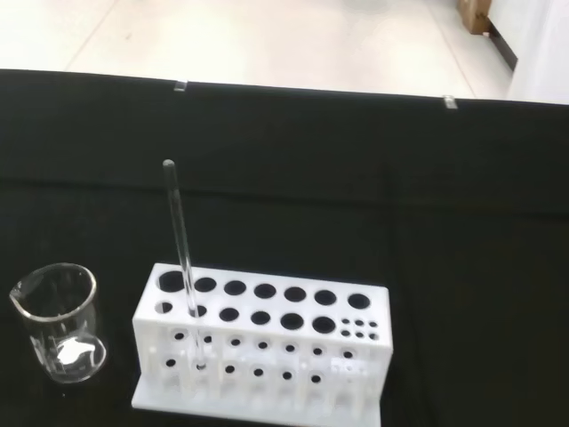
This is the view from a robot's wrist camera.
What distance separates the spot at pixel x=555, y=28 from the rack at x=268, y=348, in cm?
123.0 cm.
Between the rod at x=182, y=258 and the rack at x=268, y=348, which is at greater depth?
The rack.
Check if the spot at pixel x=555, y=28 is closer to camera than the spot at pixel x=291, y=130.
No.
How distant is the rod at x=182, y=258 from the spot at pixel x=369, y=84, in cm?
223.6 cm.
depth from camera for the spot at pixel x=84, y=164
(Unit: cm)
80.2 cm.
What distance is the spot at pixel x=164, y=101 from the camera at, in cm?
95.9 cm.
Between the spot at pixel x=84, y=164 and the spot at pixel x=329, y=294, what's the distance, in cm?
46.3 cm.
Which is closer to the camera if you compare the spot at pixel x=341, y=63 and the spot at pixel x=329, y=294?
The spot at pixel x=329, y=294.
